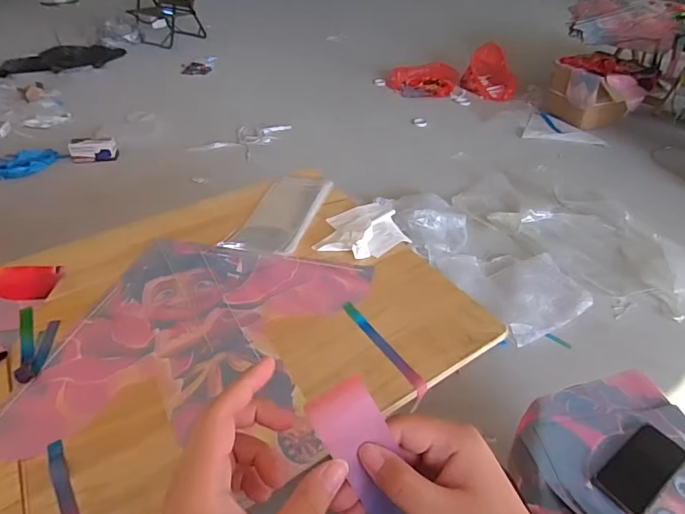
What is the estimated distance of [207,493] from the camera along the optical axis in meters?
0.26

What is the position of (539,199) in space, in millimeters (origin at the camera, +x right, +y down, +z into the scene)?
(817, -240, 1854)

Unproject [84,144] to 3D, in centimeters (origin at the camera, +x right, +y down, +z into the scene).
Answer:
(-126.5, -55.9, 230.4)

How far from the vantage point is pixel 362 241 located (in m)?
1.03

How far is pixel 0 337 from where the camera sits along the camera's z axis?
2.839ft

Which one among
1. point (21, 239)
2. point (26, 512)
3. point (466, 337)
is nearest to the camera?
point (26, 512)

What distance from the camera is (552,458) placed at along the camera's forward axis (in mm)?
761

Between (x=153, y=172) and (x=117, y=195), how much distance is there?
206 millimetres

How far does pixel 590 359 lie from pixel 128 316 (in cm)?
134.2

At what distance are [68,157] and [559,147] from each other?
238.2 cm

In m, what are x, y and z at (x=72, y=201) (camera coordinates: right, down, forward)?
(-1.191, -0.248, 2.088)

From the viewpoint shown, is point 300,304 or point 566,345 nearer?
point 300,304

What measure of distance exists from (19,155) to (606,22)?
292.1cm

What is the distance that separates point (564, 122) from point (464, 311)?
188.0 cm

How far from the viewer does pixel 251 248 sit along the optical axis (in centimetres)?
104.5

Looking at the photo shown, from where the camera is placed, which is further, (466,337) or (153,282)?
(153,282)

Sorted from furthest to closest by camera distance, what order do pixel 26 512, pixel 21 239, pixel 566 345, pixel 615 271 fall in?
pixel 21 239, pixel 615 271, pixel 566 345, pixel 26 512

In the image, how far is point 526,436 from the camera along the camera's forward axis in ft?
2.58

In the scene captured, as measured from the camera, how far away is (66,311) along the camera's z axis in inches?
36.16

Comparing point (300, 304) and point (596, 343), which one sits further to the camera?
point (596, 343)

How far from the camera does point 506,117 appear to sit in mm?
2253

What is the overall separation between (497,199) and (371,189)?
2.626ft

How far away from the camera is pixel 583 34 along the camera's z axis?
6.831ft
